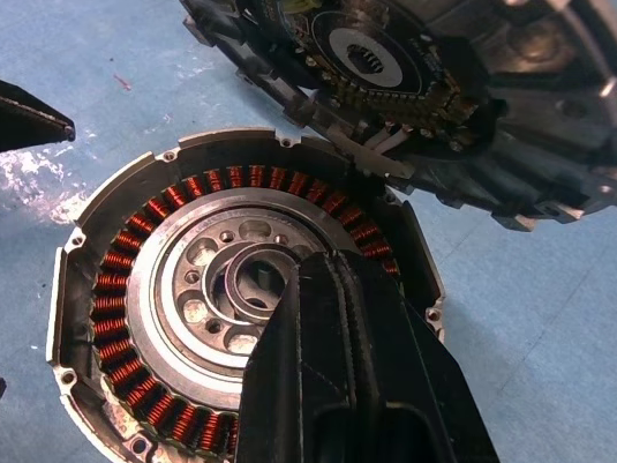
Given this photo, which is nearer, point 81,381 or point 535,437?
point 81,381

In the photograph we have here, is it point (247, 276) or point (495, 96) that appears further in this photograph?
point (247, 276)

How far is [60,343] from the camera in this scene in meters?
0.101

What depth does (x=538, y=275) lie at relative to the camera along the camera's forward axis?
15.4 centimetres

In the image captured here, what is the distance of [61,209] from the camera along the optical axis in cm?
15.4

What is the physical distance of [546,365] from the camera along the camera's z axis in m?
0.140

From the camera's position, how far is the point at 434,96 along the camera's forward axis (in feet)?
0.261

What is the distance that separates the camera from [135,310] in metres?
0.111

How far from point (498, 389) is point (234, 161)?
0.334 ft

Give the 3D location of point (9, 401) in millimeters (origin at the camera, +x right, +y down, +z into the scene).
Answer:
(-84, 48, 123)

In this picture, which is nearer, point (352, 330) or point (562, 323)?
point (352, 330)

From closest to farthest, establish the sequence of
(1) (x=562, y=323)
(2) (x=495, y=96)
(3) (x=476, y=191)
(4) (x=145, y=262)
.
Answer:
(2) (x=495, y=96), (3) (x=476, y=191), (4) (x=145, y=262), (1) (x=562, y=323)

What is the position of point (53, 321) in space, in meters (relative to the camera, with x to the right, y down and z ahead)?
(-0.058, 0.020, 0.100)

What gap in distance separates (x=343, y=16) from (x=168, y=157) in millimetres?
73

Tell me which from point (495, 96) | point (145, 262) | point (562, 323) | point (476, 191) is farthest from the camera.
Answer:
point (562, 323)

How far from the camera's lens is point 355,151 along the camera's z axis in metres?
0.120

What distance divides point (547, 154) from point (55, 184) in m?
0.156

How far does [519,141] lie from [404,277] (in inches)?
2.21

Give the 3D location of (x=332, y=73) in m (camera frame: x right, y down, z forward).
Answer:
(0.005, -0.035, 0.100)

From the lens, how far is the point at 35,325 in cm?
13.4

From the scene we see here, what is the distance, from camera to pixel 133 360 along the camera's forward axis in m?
0.106

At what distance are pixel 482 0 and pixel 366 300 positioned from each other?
4.5 cm

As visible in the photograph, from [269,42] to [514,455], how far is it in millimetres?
125
